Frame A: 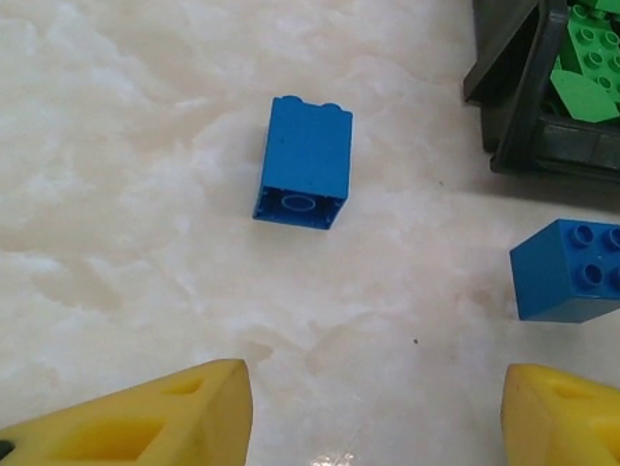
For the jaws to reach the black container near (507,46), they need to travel 2in right, 1in up and 7in forward.
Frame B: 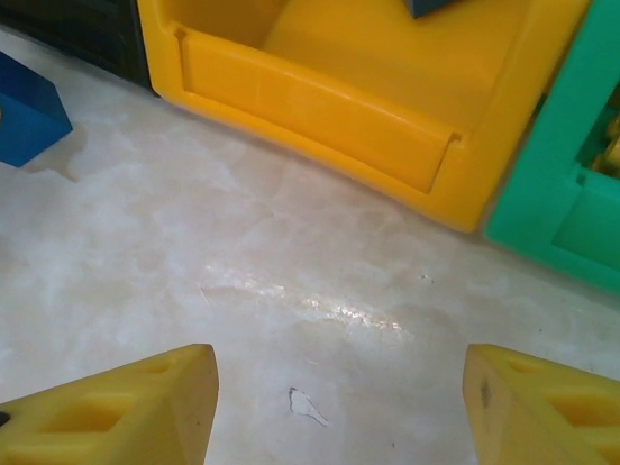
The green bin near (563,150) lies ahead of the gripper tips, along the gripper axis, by 1in.
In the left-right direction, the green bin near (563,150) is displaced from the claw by 2in right.
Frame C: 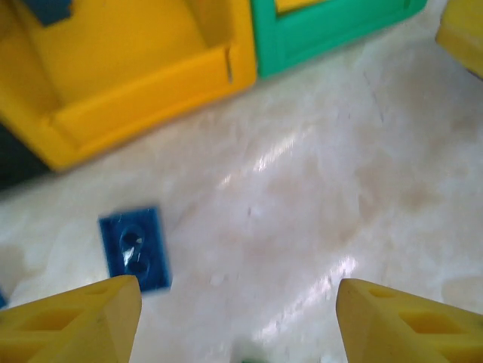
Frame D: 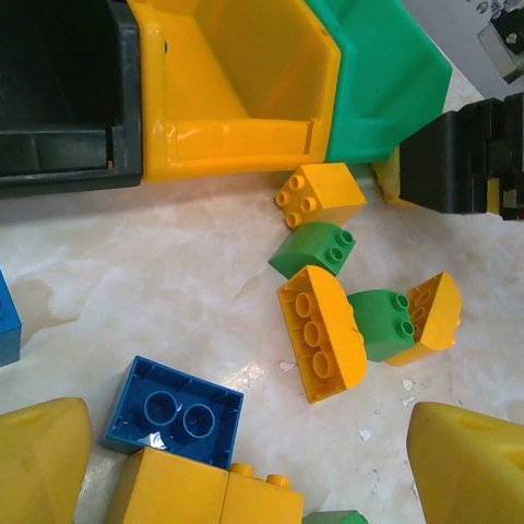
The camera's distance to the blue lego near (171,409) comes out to 7in.
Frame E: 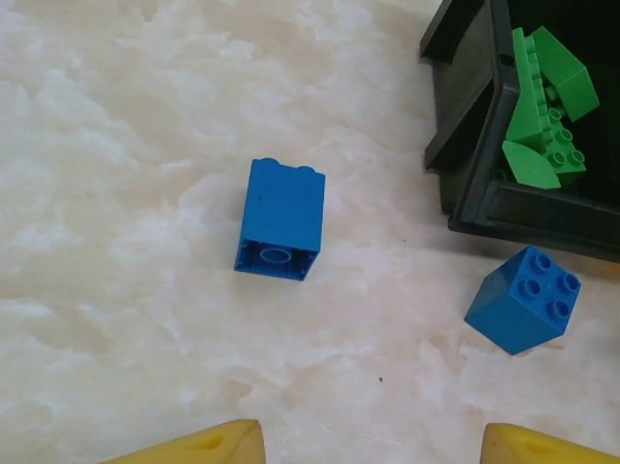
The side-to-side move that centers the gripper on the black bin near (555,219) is 4in right.
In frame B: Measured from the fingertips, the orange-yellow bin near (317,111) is 3in away.
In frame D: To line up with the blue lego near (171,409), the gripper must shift left.
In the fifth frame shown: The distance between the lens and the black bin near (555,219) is 9in.
